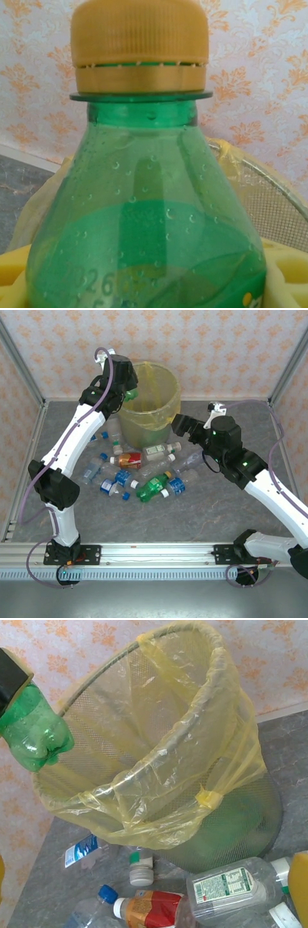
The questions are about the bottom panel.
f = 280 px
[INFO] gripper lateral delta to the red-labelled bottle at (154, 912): right by 1 centimetre
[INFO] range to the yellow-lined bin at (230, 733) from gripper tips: 18 centimetres
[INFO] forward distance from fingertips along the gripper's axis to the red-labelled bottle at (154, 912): 19 centimetres
